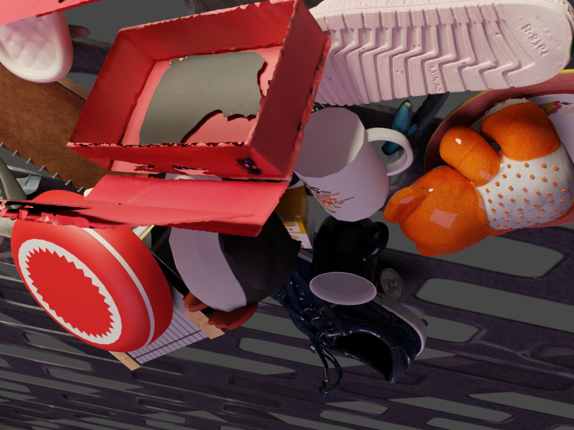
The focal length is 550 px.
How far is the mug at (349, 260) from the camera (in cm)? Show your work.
Opposite edges: (349, 221), (349, 305)
Actual size ≈ 10.5 cm
Size in pixels = 305 − 221 = 84 px
Depth = focal length × actual size ÷ size in pixels = 550 × 10.5 ÷ 84 = 68.8 cm
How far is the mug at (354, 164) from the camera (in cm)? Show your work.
Opposite edges: (309, 117), (412, 162)
Actual size ≈ 10.6 cm
Size in pixels = √((412 − 309)² + (162 − 117)²) = 112 px
Depth = focal length × actual size ÷ size in pixels = 550 × 10.6 ÷ 112 = 52.1 cm
